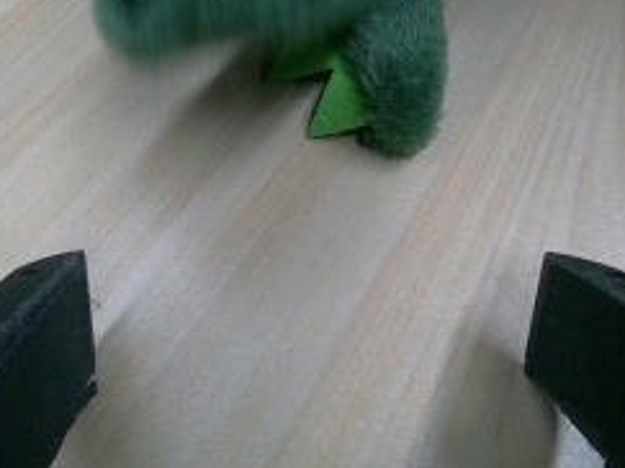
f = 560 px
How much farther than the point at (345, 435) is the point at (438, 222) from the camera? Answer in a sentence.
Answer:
My estimate is 2.3 cm.
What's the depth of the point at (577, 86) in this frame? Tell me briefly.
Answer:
14.3 cm, roughly.
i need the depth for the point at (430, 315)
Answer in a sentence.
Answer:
The camera is 11.0 cm from the point at (430, 315).
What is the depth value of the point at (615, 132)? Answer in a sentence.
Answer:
The depth is 13.6 cm.
